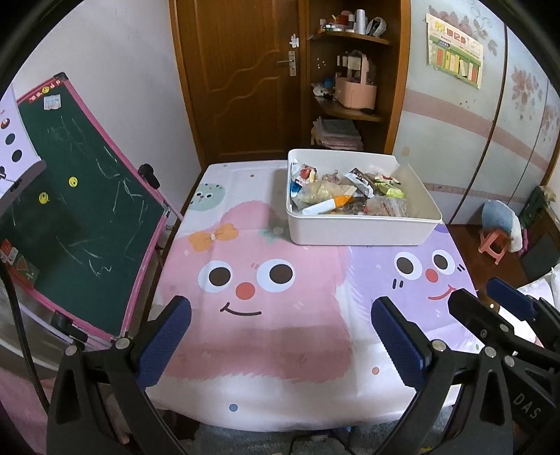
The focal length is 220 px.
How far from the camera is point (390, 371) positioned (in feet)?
0.812

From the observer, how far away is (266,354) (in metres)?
0.285

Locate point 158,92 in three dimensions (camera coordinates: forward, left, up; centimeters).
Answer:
(91.8, 72.1, 86.8)

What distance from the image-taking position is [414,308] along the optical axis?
1.014 feet

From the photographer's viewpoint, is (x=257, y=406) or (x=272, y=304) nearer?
(x=257, y=406)

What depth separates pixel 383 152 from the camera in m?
0.927

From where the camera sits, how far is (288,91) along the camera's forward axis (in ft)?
4.107

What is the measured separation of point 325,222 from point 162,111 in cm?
128.0

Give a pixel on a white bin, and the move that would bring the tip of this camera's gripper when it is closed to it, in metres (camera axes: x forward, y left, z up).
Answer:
(360, 232), offset (0.240, -0.148, 0.044)

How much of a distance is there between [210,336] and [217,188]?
38.8cm

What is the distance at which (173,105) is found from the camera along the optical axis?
1.115 metres

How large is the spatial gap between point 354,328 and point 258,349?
150 mm

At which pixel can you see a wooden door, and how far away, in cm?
(241, 77), 116.9 cm

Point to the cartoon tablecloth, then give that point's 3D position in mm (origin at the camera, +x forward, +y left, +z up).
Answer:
(265, 350), at (289, 19, -168)

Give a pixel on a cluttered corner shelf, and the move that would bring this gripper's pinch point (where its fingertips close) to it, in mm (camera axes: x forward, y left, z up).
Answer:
(350, 87), offset (703, -355, 776)

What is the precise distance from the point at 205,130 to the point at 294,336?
1.651 meters

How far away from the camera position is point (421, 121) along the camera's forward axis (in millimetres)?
779

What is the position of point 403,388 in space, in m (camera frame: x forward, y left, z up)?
(0.223, -0.188, -0.227)

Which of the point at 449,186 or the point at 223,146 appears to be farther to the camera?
the point at 223,146

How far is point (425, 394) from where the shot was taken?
0.039m

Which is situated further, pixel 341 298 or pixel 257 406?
pixel 341 298
